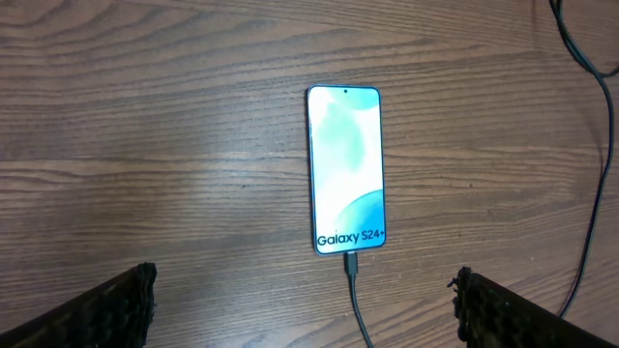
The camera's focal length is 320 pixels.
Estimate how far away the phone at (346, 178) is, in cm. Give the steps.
True size ≈ 15.7 cm
Endpoints: (343, 85), (350, 251)
Size in pixels = √((350 - 343)² + (251 - 85)²) = 166 px
Distance = focal length · true size / size in pixels = 320 · 15.7 / 166 = 30.3 cm
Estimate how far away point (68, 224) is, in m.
0.233
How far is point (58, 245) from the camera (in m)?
0.231
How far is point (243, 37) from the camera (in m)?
0.274
